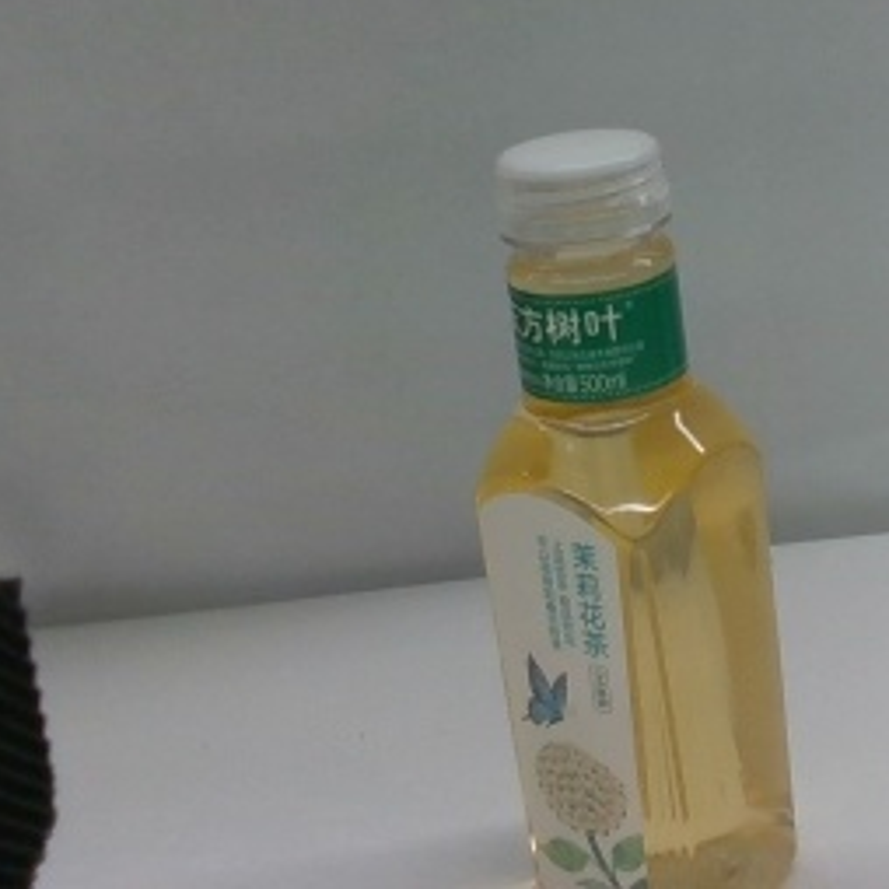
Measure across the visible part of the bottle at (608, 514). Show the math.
Actual span ≈ 6.9 cm
Edges: (482, 525), (765, 501)
Apparent span = √((765 − 482)² + (525 − 501)²) = 284 px
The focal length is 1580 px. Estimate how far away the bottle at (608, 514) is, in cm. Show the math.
Depth = focal length × actual span ÷ apparent span = 1580 × 6.9 ÷ 284 = 38.4 cm
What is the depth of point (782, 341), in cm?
60.4
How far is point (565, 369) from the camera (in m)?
0.355
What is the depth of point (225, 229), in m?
0.582
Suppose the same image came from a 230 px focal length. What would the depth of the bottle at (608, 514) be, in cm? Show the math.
Depth = focal length × actual span ÷ apparent span = 230 × 6.9 ÷ 284 = 5.6 cm
